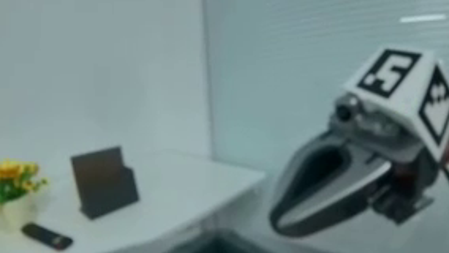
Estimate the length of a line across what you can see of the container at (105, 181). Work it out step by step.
True size ~ 16.1 cm
Edge pixels: (76, 189), (134, 176)
Apparent size = sqrt((134 - 76)**2 + (189 - 176)**2) = 59 px
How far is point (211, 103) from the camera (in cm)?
104.4
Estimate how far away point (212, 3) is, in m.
0.979
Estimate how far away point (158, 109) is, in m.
1.199
